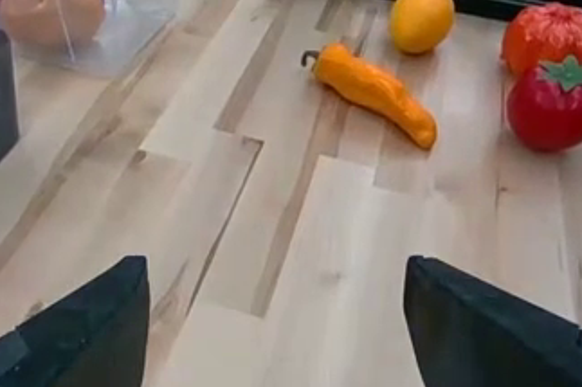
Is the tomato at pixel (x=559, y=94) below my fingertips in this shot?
No.
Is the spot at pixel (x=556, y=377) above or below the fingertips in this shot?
The spot at pixel (x=556, y=377) appears below the fingertips in the shot.
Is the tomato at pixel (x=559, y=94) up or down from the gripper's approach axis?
The gripper should go down.
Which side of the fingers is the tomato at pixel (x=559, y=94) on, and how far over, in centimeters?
It's 23.2 cm to the right.
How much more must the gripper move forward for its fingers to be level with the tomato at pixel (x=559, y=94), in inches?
It's 12.8 in.
